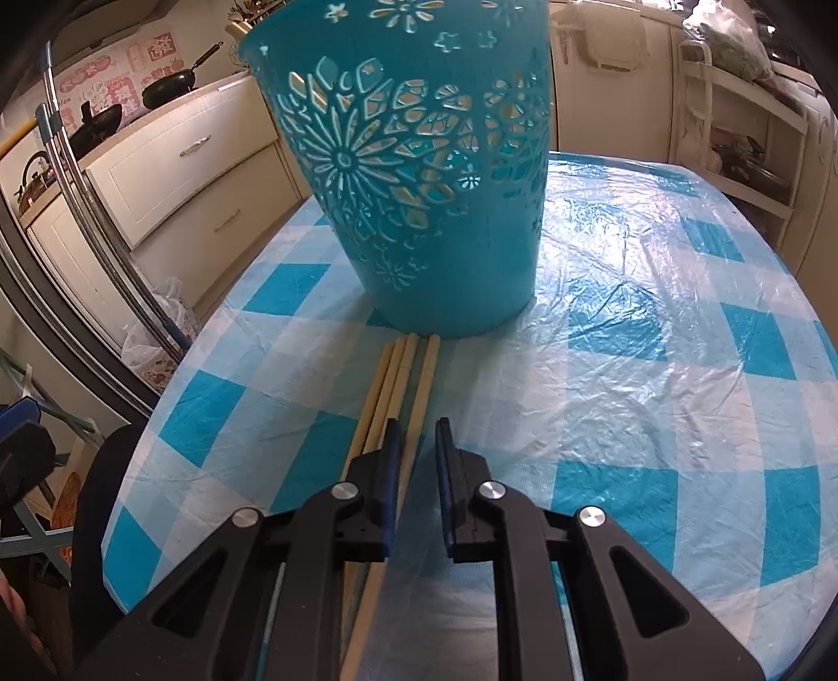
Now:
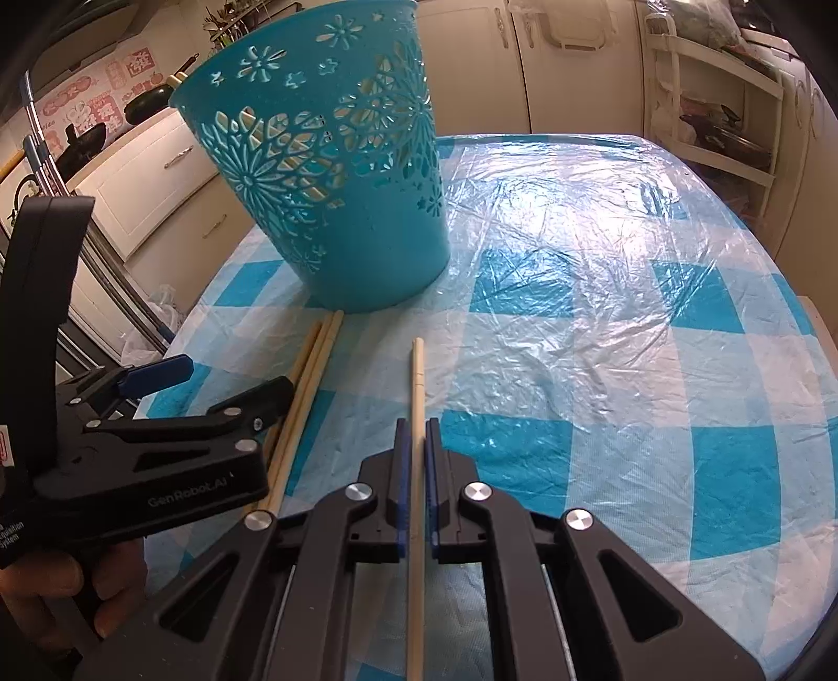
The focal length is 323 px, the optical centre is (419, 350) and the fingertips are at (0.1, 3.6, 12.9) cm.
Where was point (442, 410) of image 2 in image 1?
[557, 461]
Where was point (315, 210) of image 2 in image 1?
[431, 213]
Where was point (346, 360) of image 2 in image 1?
[437, 397]
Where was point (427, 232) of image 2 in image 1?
[530, 256]
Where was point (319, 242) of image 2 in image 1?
[420, 253]
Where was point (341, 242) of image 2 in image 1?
[446, 257]
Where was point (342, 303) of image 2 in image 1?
[421, 326]
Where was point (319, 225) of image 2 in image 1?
[429, 233]
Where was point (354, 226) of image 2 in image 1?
[470, 240]
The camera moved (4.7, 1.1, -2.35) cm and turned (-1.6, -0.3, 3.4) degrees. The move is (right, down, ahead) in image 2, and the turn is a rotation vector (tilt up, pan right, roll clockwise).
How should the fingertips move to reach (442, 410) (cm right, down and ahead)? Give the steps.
In image 1: (557, 461)
Lens distortion: too large to triangulate
Estimated depth ~ 13.6 cm
Right of the camera = (x - centre x) * depth / focal length = (442 - 419) * 13.6 / 323 = 1.0 cm
Down from the camera = (y - centre y) * depth / focal length = (410 - 350) * 13.6 / 323 = 2.5 cm
From the fingertips = (right, down, depth) - fingertips = (1.0, 2.5, 13.6) - (0.1, 3.6, 12.9) = (0.9, -1.1, 0.7) cm
Would closing now pinch that exact spot? maybe
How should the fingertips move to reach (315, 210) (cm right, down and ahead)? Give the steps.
In image 1: (431, 213)
Lens distortion: too large to triangulate
Estimated depth ~ 12.7 cm
Right of the camera ~ -4.5 cm
Down from the camera ~ -6.2 cm
From the fingertips = (right, down, depth) - fingertips = (-4.5, -6.2, 12.7) - (0.1, 3.6, 12.9) = (-4.6, -9.8, -0.2) cm
Would closing now pinch that exact spot? no
